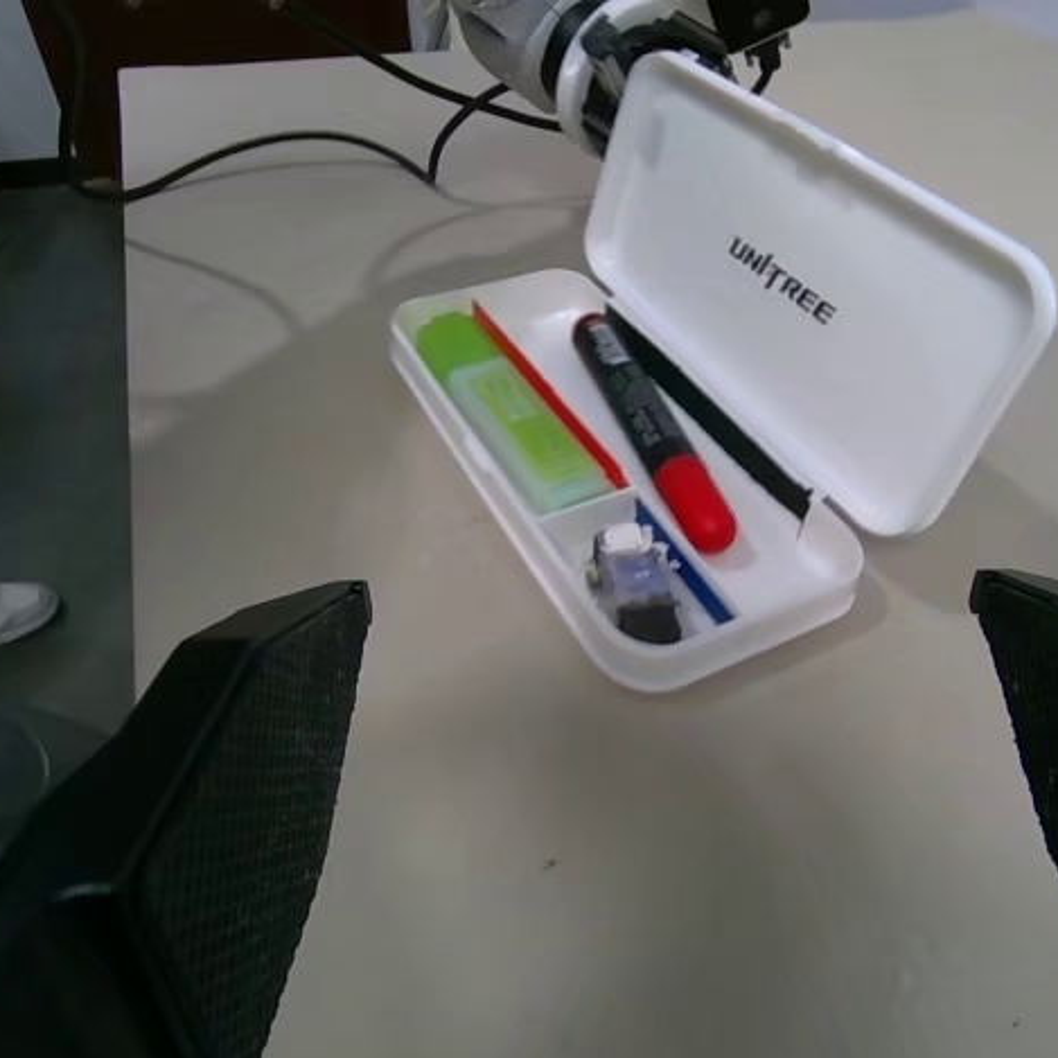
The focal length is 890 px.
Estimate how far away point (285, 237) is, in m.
0.43
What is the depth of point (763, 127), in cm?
31.3
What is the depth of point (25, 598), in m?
1.05
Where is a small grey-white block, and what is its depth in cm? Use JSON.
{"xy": [639, 576], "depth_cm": 26.8}
